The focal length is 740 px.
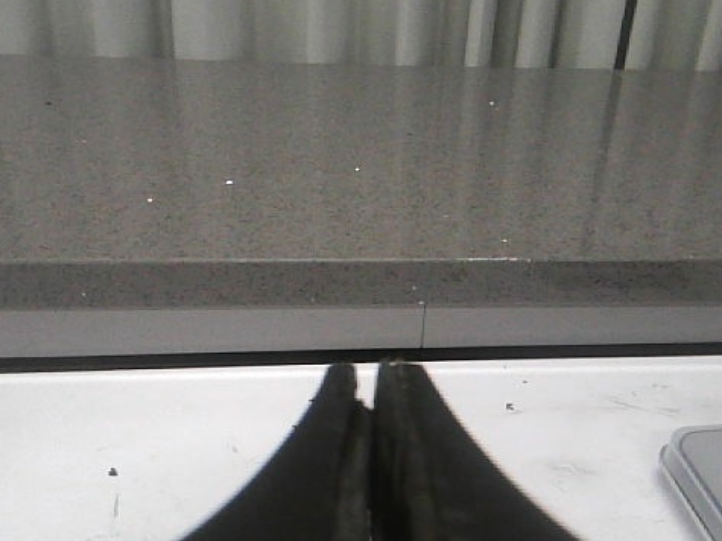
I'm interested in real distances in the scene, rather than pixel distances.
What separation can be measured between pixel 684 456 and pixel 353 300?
0.249 metres

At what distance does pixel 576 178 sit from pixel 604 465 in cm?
30.4

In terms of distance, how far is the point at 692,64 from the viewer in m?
1.148

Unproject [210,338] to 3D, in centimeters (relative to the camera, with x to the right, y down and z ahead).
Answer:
(-11.6, 5.2, 58.2)

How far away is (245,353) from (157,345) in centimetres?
6.7

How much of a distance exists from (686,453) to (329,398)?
0.416m

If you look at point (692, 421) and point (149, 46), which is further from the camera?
point (149, 46)

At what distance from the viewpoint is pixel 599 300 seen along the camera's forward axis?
0.582 meters

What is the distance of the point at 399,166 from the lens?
0.729 metres

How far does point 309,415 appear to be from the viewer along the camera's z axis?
10.5cm

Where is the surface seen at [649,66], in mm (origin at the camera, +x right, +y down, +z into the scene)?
(447, -316, 1140)

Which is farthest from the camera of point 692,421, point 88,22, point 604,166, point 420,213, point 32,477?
point 88,22

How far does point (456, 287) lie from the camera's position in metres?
0.569

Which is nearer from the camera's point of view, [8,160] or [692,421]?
[692,421]

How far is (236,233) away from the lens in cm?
58.8

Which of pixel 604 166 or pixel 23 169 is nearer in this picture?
pixel 23 169

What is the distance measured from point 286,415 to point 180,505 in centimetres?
10.2

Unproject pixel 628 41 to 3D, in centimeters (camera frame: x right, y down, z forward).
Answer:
(40.8, -34.9, 112.3)

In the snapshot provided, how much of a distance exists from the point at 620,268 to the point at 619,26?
2.218 feet

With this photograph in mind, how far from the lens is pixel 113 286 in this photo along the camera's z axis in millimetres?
551

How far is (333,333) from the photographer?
0.588m

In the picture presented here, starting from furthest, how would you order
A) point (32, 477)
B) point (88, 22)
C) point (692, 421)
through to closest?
point (88, 22) > point (692, 421) > point (32, 477)

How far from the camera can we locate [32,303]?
1.817 feet
